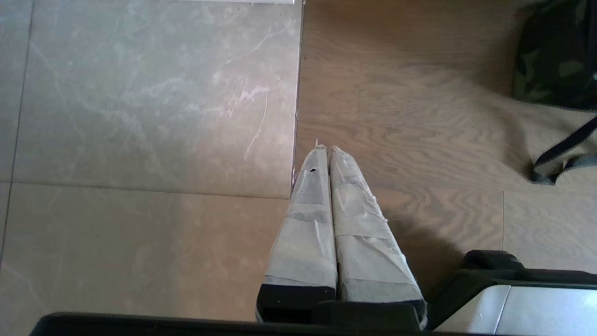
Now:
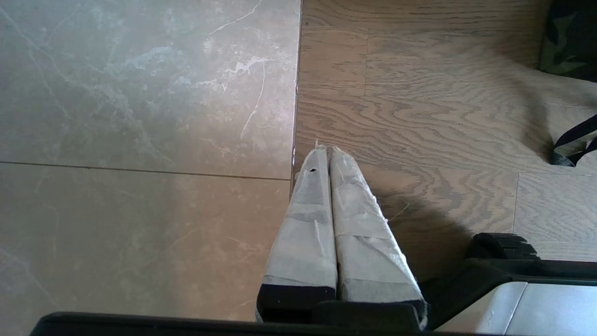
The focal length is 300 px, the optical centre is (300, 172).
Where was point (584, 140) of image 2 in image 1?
[560, 161]
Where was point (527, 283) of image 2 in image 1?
[510, 287]
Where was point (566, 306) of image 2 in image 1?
[549, 308]
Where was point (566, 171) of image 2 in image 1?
[547, 189]
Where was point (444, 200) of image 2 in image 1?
[435, 218]
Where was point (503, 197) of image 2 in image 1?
[491, 214]
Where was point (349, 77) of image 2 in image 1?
[343, 105]
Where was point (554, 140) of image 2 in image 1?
[533, 160]
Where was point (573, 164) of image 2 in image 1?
[553, 183]
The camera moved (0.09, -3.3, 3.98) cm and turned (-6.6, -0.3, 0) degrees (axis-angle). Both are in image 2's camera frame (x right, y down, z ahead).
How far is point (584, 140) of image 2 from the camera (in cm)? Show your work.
Same point in image 1: (560, 161)
Lens distortion: small
With the camera's turn undone = (560, 161) rotated by (6.6, 0.3, 0) degrees = (566, 126)
Disparity in x = 566 - 584 = -18 px
Pixels from centre = 566 - 300 = 266 px
Depth = (focal length · move right - pixels from centre · move ahead) / disparity = (300 · 0.09 - 266 · 3.98) / (-18) = (27 - 1058.68) / (-18) = -1031.68 / (-18) = 57.3 cm
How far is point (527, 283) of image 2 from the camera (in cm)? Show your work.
Same point in image 1: (510, 287)
Lens distortion: small
With the camera's turn undone = (510, 287) rotated by (6.6, 0.3, 0) degrees = (505, 249)
Disparity in y = 249 - 283 = -34 px
Pixels from centre = 249 - 172 = 77 px
Depth = (focal length · move down - pixels from centre · move ahead) / disparity = (300 · (-3.3) - 77 · 3.98) / (-34) = (-990 - 306.46) / (-34) = -1296.46 / (-34) = 38.1 cm
